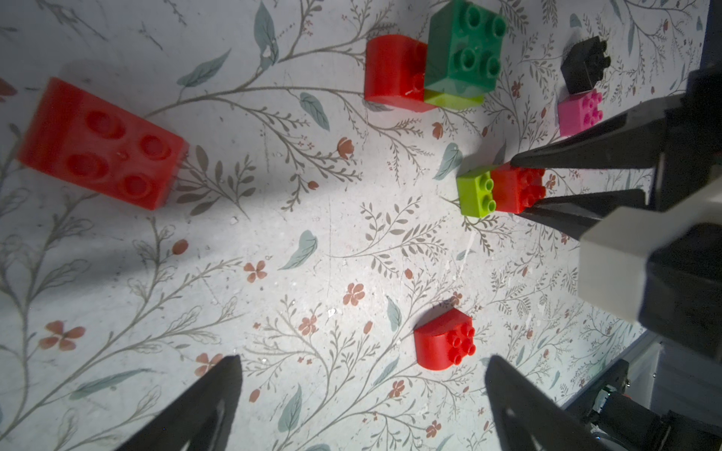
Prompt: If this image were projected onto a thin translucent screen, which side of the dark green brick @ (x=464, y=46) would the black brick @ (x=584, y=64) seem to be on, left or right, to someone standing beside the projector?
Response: right

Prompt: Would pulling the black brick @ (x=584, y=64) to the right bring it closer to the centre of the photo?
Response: no

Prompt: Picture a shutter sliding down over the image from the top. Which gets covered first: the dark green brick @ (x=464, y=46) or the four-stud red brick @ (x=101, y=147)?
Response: the dark green brick

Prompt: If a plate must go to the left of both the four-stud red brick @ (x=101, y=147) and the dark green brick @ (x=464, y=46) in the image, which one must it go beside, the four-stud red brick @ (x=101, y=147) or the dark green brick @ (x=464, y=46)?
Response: the four-stud red brick

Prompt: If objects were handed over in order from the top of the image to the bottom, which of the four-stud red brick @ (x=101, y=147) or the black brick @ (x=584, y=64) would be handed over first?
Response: the black brick

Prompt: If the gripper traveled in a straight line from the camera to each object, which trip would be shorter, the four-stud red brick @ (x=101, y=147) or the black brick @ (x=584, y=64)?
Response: the four-stud red brick

